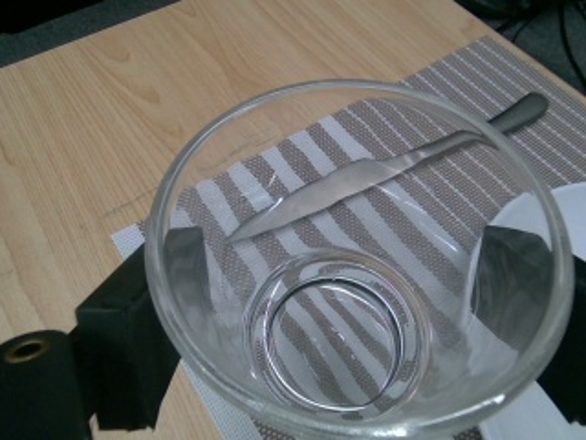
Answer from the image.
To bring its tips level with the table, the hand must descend 0.096 meters.
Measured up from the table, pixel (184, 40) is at 0.000 meters.
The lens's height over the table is 0.198 meters.
